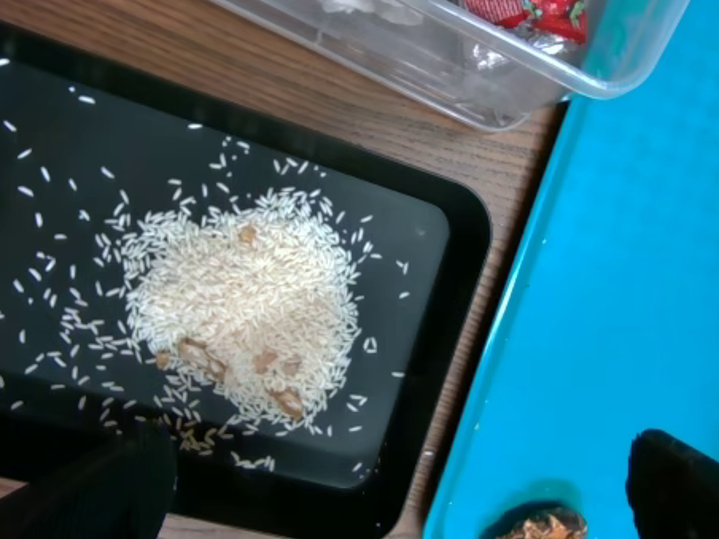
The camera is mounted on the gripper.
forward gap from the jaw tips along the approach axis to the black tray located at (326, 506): 0.120 m
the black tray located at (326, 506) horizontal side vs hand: left
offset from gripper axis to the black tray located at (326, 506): 0.041 m left, 0.164 m down
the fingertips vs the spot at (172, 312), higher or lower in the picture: lower
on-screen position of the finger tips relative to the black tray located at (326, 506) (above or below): above
